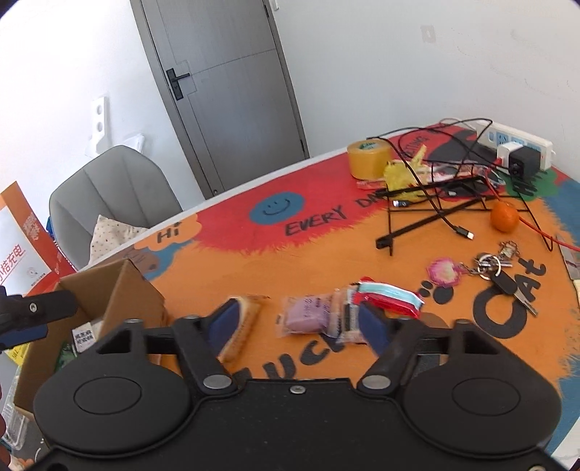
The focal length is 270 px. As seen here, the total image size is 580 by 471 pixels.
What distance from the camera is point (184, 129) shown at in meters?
1.64

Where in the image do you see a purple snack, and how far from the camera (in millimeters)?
(306, 313), 250 millimeters

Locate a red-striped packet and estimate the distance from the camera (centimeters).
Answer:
[392, 295], 24.4 centimeters

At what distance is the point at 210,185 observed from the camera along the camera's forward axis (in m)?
1.93

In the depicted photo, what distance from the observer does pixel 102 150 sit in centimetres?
138.1

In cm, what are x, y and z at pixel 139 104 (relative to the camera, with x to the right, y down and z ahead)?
(-104.3, -89.2, 140.6)

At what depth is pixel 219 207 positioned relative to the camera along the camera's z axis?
1.667 feet

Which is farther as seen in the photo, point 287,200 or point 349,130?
point 349,130

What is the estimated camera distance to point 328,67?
116.0 centimetres

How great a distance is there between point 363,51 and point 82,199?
1178mm

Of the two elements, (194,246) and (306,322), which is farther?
(194,246)

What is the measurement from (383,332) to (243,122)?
6.313 feet

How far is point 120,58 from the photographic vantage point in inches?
46.31

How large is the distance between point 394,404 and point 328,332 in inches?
7.84

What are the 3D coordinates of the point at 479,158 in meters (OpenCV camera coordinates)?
(0.355, -0.157, 0.426)

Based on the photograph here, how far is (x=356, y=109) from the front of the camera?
1.13m

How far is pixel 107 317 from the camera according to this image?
7.79 inches

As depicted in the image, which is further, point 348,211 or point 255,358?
point 348,211

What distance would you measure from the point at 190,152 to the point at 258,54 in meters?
0.84
